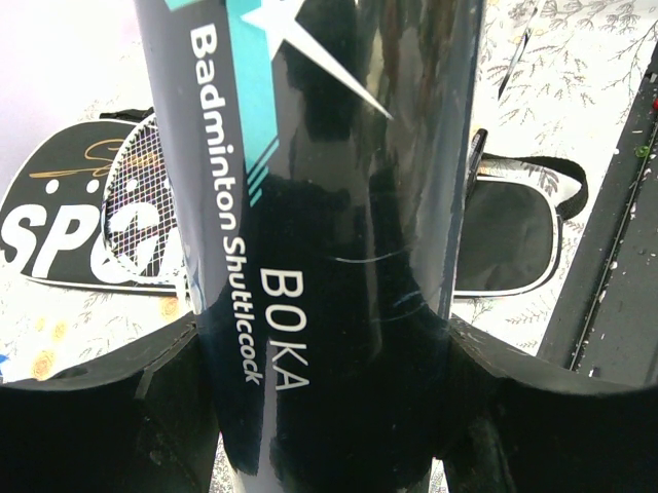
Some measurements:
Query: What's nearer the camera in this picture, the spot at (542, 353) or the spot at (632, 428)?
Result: The spot at (632, 428).
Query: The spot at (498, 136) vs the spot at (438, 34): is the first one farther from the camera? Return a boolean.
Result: True
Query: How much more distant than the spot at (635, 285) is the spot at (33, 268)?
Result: 20.2 cm.
